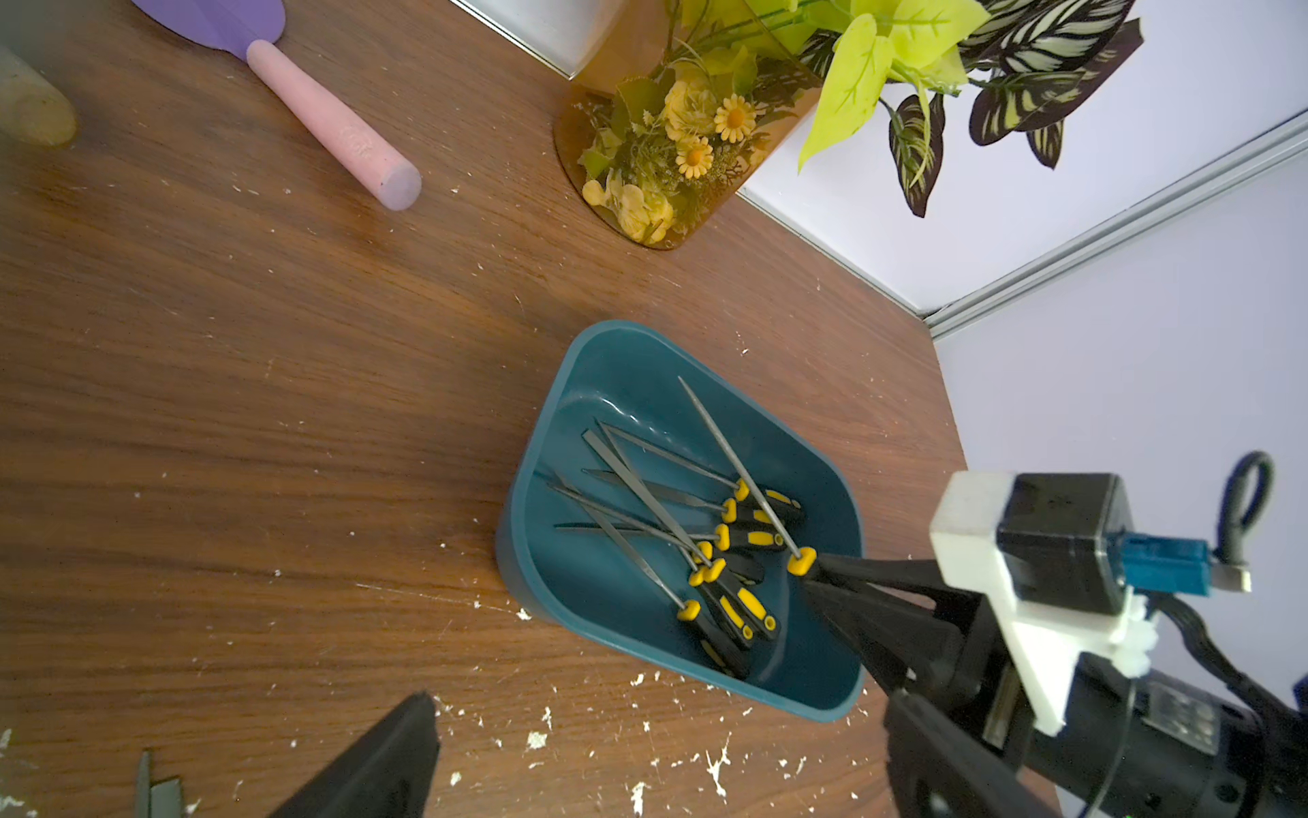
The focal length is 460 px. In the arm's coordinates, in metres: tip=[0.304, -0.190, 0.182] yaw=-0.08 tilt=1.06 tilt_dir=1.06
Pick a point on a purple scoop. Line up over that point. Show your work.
Purple scoop: at (234, 32)
Going straight down, the gripper lands at: (447, 693)
Error right in the picture ≈ -0.165 m
Error up in the picture ≈ 0.299 m
Picture right, in the arm's axes = (cos(yaw), sin(yaw)) = (cos(-0.08), sin(-0.08)) = (0.997, -0.080)
Picture up, in the arm's axes = (-sin(yaw), cos(yaw)) = (0.080, 0.997)
Move = error right × picture right + error up × picture up = -0.165 × (0.997, -0.080) + 0.299 × (0.080, 0.997) = (-0.141, 0.311) m
Target = tip + move = (0.304, -0.190) + (-0.141, 0.311) = (0.163, 0.121) m
Length of the move = √((-0.141)² + 0.311²) = 0.341 m
Lined up already (within 0.02 m)? 0.341 ≥ 0.02, so no
